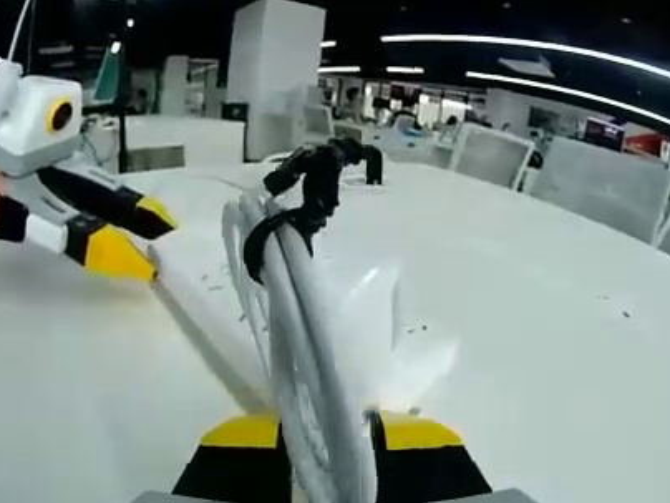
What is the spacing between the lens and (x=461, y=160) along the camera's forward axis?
1.654 meters

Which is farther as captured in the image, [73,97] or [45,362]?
[73,97]

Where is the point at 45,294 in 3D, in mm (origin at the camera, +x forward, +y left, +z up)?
(193, 214, -30)

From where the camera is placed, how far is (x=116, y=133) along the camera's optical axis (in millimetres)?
1594

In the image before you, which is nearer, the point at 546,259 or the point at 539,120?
the point at 546,259

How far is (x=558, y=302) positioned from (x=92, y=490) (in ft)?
1.153

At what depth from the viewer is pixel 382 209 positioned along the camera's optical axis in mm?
469

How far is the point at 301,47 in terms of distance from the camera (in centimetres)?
427.6

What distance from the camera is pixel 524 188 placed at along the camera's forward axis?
1.761m

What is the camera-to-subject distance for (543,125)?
399.5 cm

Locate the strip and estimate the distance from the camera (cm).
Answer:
(199, 307), 21.1 cm

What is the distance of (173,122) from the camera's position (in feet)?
6.107

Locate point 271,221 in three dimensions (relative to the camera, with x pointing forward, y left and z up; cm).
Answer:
(9.4, 1.7, 0.8)

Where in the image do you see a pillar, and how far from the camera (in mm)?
(269, 62), 4132 mm

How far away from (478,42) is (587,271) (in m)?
4.979

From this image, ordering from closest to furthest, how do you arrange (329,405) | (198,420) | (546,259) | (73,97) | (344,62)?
1. (329,405)
2. (198,420)
3. (73,97)
4. (546,259)
5. (344,62)

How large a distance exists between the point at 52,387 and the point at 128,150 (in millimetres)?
2014

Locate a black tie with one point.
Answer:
(315, 176)

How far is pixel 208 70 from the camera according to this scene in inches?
188.49

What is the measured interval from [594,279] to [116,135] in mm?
2081
